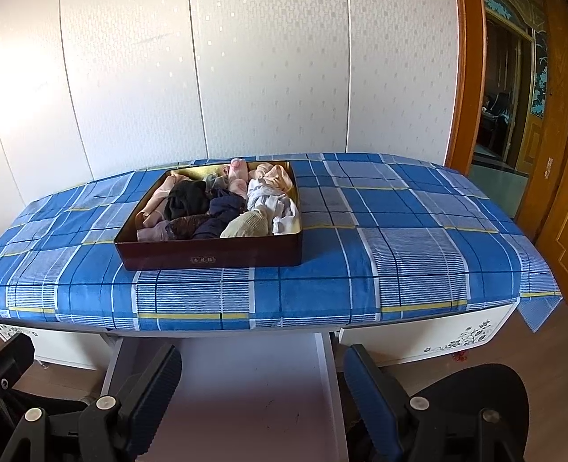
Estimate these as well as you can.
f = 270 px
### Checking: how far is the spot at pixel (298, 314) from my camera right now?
348 mm

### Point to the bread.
Not in this picture

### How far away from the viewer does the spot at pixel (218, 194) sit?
442 mm

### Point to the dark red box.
(210, 256)

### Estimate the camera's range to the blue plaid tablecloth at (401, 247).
411 mm

